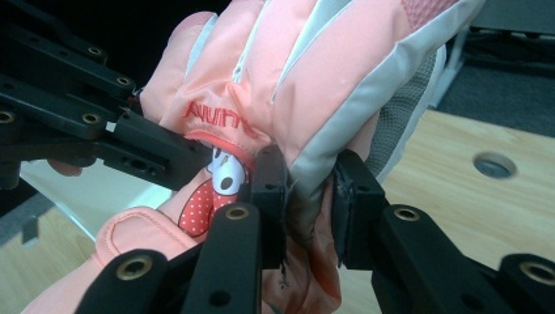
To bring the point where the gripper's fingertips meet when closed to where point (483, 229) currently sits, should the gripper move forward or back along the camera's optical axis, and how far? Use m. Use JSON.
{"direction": "forward", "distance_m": 0.214}

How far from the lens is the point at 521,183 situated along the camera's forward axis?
1.177 ft

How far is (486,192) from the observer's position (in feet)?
1.174

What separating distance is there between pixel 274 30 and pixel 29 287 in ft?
1.553

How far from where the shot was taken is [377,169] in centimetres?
13.3

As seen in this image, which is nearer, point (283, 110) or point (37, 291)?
point (283, 110)

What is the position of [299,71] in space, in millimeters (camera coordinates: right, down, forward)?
(7, -26, 86)

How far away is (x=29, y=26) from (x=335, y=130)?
13.8cm

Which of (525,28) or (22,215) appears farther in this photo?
(525,28)

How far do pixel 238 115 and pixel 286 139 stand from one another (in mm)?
24

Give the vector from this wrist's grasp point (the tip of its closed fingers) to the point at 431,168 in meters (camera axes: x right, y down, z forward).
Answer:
(0.209, 0.006, 0.286)

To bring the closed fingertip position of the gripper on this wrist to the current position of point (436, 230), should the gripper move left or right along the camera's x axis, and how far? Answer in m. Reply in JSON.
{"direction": "right", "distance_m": 0.028}

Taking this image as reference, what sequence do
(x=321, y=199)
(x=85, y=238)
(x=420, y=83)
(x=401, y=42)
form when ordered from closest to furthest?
1. (x=401, y=42)
2. (x=321, y=199)
3. (x=420, y=83)
4. (x=85, y=238)

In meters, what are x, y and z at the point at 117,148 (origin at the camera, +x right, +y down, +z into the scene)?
(-0.057, -0.003, 0.101)

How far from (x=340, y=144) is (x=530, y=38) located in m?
2.174

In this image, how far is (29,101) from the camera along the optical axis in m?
0.088

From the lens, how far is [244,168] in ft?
0.332

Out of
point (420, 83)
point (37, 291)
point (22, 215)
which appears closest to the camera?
point (420, 83)

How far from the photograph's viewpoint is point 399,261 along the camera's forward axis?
0.060 metres

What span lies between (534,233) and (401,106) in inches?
12.67

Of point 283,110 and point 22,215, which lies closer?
point 283,110

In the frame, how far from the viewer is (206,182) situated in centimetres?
10.3

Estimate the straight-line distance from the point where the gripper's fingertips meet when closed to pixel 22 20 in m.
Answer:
0.134

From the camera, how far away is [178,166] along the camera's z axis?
9.9 cm

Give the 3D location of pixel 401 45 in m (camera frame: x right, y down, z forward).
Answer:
(0.033, -0.029, 0.074)

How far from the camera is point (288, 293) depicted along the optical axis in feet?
0.290

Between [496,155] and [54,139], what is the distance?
48.7cm
